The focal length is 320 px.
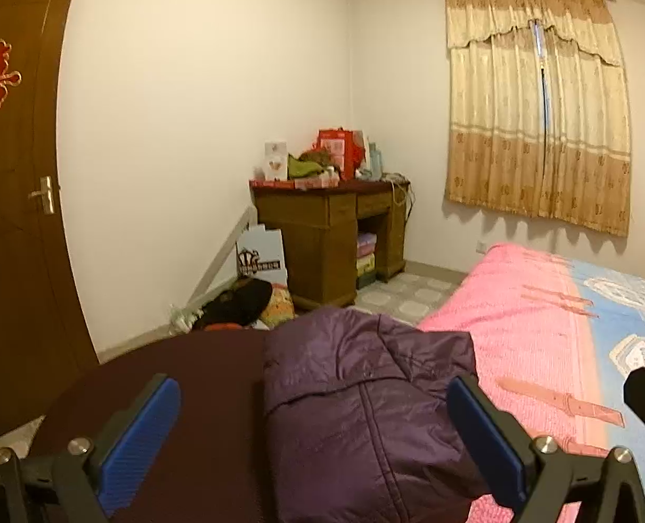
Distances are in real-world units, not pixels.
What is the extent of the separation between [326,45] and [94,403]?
8.705 ft

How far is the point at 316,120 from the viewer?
2200mm

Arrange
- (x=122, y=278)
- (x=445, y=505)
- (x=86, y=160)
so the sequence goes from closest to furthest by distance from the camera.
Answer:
(x=445, y=505)
(x=86, y=160)
(x=122, y=278)

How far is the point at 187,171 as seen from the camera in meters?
1.470

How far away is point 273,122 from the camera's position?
73.77 inches

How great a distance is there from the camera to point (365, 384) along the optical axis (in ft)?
0.807

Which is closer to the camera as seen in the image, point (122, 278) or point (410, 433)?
point (410, 433)

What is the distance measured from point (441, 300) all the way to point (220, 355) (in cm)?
186.4

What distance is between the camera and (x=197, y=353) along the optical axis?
0.454m

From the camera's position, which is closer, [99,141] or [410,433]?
[410,433]

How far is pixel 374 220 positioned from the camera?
227.4cm

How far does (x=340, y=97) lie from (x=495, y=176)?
1.337 metres

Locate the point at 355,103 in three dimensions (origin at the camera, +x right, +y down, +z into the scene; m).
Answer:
(0.286, -1.361, 2.516)

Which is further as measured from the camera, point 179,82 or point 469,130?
point 469,130

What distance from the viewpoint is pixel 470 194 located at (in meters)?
2.119

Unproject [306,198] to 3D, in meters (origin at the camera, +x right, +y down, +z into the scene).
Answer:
(-0.082, -0.332, 1.675)

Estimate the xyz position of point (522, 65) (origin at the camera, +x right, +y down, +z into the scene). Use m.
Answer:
(1.413, -1.423, 1.633)

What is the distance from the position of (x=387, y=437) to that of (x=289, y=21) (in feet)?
7.988

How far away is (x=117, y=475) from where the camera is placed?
0.056 meters

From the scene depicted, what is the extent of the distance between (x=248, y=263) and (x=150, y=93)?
1.074 metres

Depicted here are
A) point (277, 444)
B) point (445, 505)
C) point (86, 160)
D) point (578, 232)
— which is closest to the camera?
point (445, 505)

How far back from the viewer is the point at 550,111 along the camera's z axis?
5.272ft

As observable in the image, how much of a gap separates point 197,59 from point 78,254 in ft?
3.718
